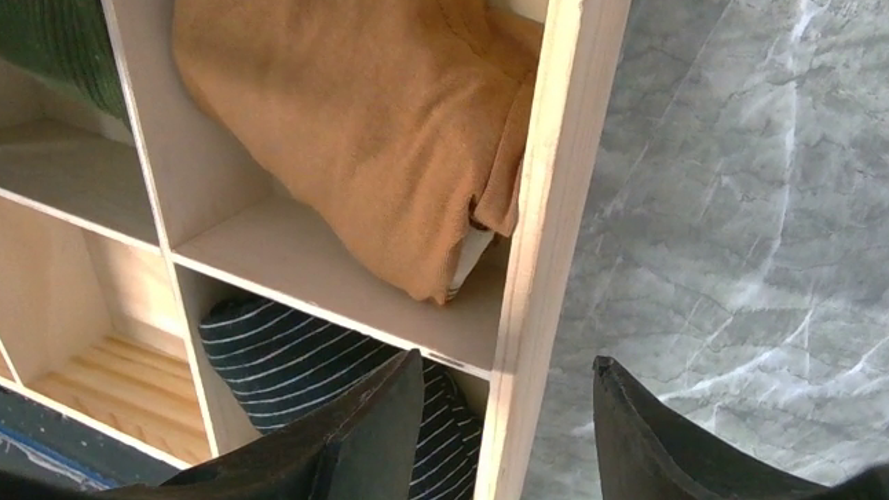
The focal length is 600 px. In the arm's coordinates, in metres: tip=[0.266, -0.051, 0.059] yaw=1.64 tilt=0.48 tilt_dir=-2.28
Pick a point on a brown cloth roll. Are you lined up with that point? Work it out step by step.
Brown cloth roll: at (355, 65)
Going straight down, the gripper lands at: (507, 362)
Offset right in the picture ≈ -0.037 m
Offset up in the picture ≈ 0.069 m
Picture right, in the arm's axes = (cos(yaw), sin(yaw)) = (cos(1.64), sin(1.64)) = (-0.069, 0.998)
Picture up, in the arm's axes = (-sin(yaw), cos(yaw)) = (-0.998, -0.069)
Move = offset right · picture right + offset up · picture up = -0.037 · (-0.069, 0.998) + 0.069 · (-0.998, -0.069) = (-0.066, -0.042) m
Goal = tip + move = (0.266, -0.051) + (-0.066, -0.042) = (0.200, -0.093) m
Length of the move = √((-0.066)² + (-0.042)²) = 0.078 m
Lined up (within 0.02 m)? 0.078 ≥ 0.02, so no
